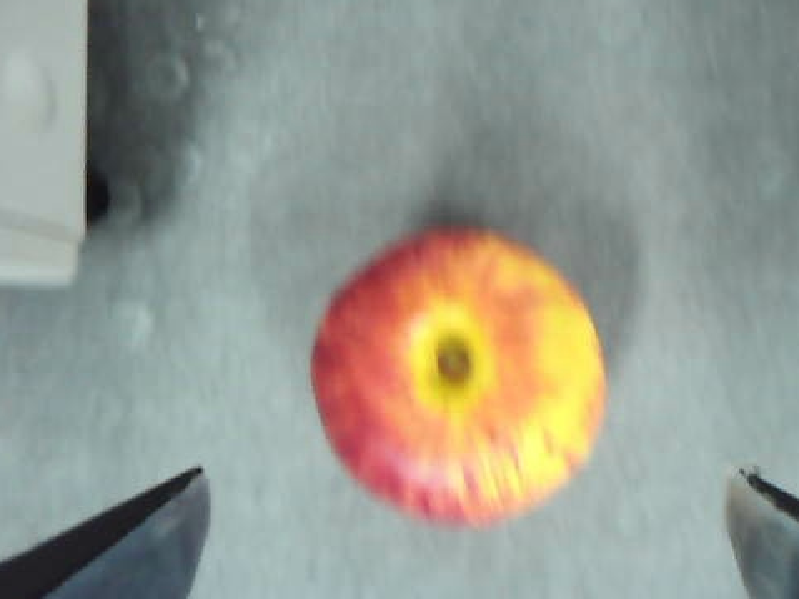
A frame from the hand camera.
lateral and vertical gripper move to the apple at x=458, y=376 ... left 0.4 cm, up 0.1 cm
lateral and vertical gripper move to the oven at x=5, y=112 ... left 11.1 cm, up 5.9 cm
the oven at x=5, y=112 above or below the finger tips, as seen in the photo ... above
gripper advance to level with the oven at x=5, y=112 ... 7.0 cm
